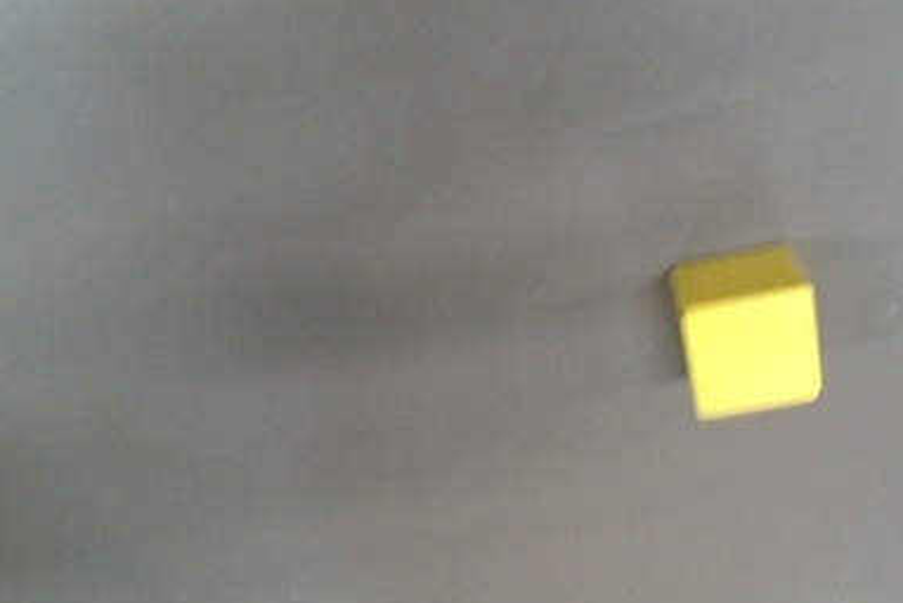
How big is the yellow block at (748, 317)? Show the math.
Actual size ≈ 6.8 cm
Edge pixels: (736, 251), (765, 409)
Size in pixels = √((765 - 736)² + (409 - 251)²) = 161 px
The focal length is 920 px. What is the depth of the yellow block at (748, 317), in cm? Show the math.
Depth = focal length · actual size / size in pixels = 920 · 6.8 / 161 = 38.9 cm
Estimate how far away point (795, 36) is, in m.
0.346
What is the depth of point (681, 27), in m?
0.346
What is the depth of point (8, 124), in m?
0.371
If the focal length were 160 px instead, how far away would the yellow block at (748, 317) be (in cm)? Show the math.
Depth = focal length · actual size / size in pixels = 160 · 6.8 / 161 = 6.8 cm
